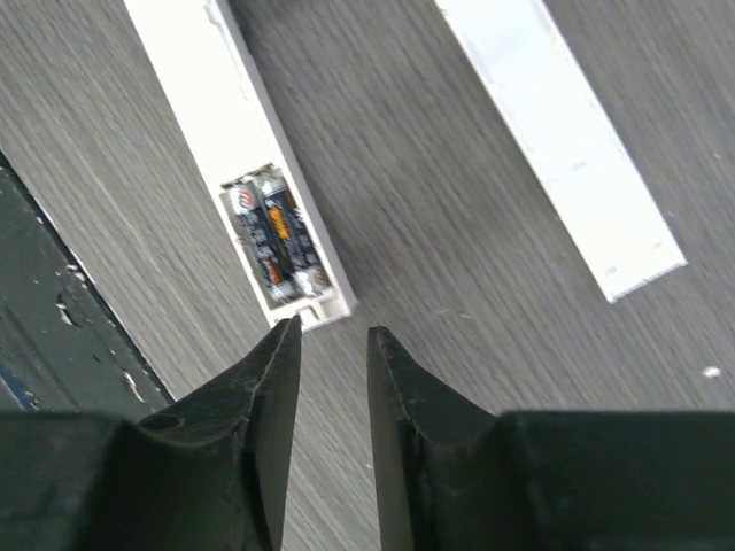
> dist the spot at column 294, row 202 to the spot at column 459, row 66 (mm)? A rough figure will do.
76
> whats closer to the camera the spot at column 294, row 202 or the spot at column 255, row 352
spot at column 255, row 352
> What is the depth value of the spot at column 721, row 52 (mm)? A rough figure will do.
169
